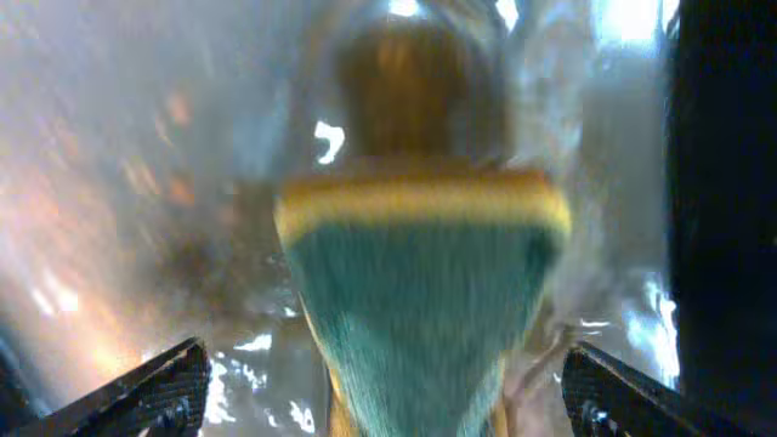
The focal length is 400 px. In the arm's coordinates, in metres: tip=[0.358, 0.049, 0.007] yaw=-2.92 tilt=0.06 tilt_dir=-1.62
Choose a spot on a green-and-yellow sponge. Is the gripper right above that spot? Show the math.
Green-and-yellow sponge: pixel (419, 305)
Going straight down, the gripper lands at: (383, 335)
Gap right in the picture: about 0.007 m
Gap up in the picture: about 0.025 m
Picture right, in the arm's axes = (cos(yaw), sin(yaw)) = (cos(-2.92), sin(-2.92)) = (-0.976, -0.220)
Picture up, in the arm's axes = (-sin(yaw), cos(yaw)) = (0.220, -0.976)
Move = gap right * picture right + gap up * picture up = 0.007 * (-0.976, -0.220) + 0.025 * (0.220, -0.976) = (-0.001, -0.026) m
New position = tip + move = (0.358, 0.049) + (-0.001, -0.026) = (0.357, 0.023) m
Distance to move = sqrt((-0.001)^2 + (-0.026)^2) = 0.026 m
Lined up (within 0.02 m)? 0.026 >= 0.02, so no
